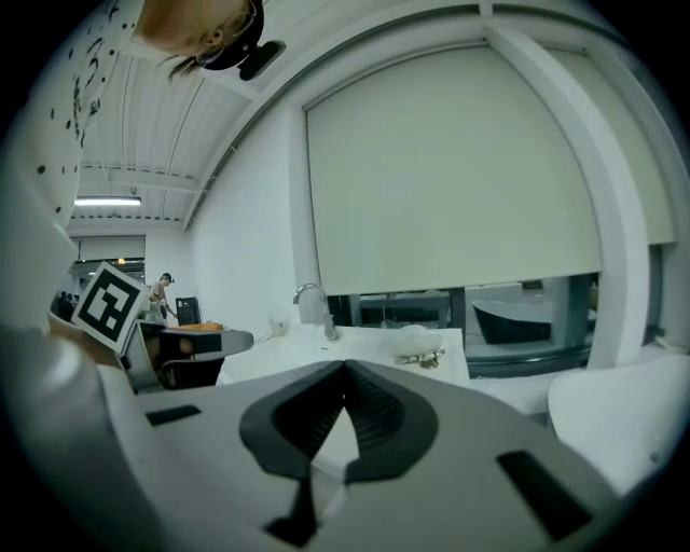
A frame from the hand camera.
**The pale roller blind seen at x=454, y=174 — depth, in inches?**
22.3 inches

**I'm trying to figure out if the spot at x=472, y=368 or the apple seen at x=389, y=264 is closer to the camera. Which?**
I can't find the apple in this picture.

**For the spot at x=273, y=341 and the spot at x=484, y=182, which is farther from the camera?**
the spot at x=273, y=341

